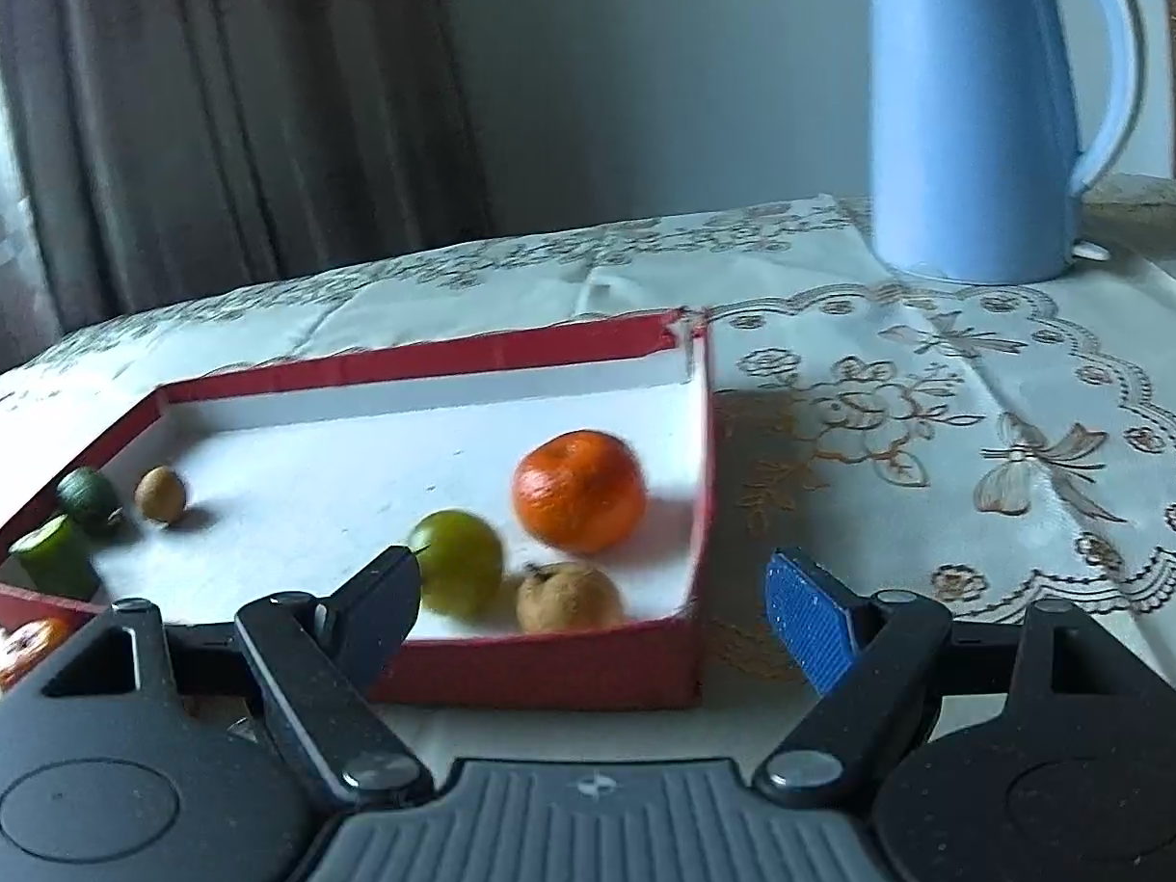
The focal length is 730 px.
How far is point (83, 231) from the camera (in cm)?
75.5
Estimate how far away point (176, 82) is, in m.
0.822
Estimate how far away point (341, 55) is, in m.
1.124
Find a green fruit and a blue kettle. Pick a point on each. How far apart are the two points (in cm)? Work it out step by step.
Green fruit: at (458, 551), depth: about 20.7 cm
Blue kettle: at (983, 173), depth: about 37.2 cm
Difference in the image plane: about 32.4 cm
Depth difference = 37.2 - 20.7 = 16.5 cm
Total distance = sqrt(difference in the image plane^2 + depth difference^2) = sqrt(32.4^2 + 16.5^2) = 36.4 cm
